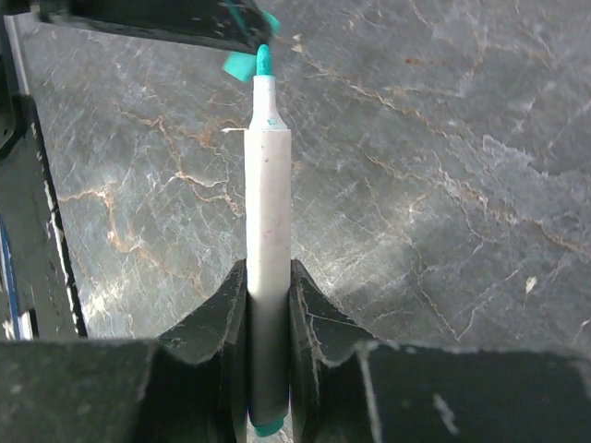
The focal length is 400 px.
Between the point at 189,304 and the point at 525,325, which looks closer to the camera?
the point at 525,325

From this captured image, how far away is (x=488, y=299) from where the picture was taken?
0.500ft

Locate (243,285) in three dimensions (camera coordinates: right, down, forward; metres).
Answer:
(-0.015, 0.018, 0.112)

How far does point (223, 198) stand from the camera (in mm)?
221

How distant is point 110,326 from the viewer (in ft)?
0.79

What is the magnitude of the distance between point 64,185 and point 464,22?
28.5 cm

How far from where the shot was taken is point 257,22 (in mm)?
165

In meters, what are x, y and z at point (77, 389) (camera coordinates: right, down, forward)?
(-0.018, 0.014, 0.031)

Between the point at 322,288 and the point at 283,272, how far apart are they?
0.252 ft

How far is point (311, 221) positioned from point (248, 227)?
8.8cm

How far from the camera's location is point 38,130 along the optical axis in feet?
1.10

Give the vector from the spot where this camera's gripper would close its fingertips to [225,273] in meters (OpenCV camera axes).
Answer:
(-0.027, 0.010, 0.060)

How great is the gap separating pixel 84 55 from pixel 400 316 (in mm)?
325

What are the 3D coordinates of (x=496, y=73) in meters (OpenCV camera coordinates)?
(0.083, -0.061, 0.169)

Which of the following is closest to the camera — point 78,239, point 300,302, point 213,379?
point 213,379

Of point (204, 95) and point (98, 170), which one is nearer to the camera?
point (204, 95)

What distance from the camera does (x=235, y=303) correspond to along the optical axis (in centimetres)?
9.9

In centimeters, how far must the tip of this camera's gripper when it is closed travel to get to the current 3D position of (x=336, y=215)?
5.2

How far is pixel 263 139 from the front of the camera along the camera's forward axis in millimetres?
100

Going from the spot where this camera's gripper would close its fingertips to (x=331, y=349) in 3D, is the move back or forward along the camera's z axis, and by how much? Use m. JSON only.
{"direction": "back", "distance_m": 0.078}

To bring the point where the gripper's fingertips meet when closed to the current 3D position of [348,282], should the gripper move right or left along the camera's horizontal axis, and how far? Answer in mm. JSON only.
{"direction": "right", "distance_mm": 33}

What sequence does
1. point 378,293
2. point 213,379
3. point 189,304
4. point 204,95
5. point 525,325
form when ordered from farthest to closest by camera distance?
point 204,95, point 189,304, point 378,293, point 525,325, point 213,379

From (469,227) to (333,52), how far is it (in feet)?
0.37

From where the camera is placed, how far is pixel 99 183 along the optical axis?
10.90 inches

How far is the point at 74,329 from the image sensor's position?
10.02 inches

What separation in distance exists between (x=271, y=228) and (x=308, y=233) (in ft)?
0.29
